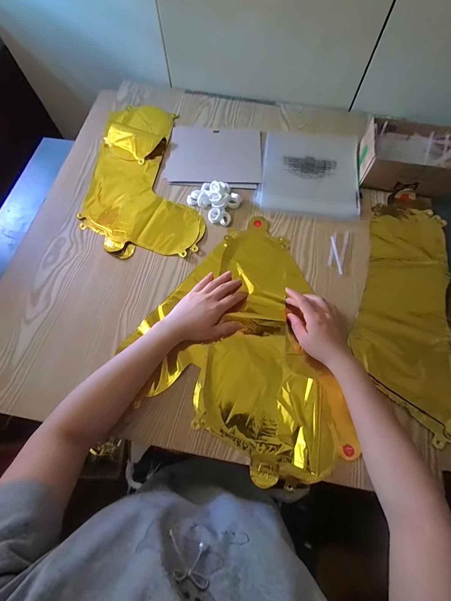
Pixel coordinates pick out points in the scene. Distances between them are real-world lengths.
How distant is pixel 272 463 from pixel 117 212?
0.527 metres

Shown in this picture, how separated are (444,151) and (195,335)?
0.626 meters

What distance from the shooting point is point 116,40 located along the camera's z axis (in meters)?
0.931

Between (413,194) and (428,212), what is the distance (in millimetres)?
48

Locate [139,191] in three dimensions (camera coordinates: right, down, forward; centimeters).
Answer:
(-18.3, -23.3, 55.9)

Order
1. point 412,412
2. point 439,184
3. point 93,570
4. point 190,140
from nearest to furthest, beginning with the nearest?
1. point 93,570
2. point 412,412
3. point 439,184
4. point 190,140

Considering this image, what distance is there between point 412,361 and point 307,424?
0.202 meters

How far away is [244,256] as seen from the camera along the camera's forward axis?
497mm

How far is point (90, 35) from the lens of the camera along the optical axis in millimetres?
871

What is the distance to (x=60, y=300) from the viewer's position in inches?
18.57

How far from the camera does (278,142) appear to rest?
2.013ft

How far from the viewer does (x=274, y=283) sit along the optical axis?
473 millimetres

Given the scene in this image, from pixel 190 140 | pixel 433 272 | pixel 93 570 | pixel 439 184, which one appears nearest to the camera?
pixel 93 570

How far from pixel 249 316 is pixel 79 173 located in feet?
1.628

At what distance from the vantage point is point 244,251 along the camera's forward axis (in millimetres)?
501

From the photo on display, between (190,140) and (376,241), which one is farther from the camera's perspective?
(190,140)

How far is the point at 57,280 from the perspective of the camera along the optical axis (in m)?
0.486

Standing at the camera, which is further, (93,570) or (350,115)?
(350,115)

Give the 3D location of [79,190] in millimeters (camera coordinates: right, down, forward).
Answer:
(-317, -238, 568)

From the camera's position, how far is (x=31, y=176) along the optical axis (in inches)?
23.88

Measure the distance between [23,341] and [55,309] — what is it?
0.229 ft

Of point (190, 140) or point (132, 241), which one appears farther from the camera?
point (190, 140)

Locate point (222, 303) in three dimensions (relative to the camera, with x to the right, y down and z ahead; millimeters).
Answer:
(-5, 5, 428)
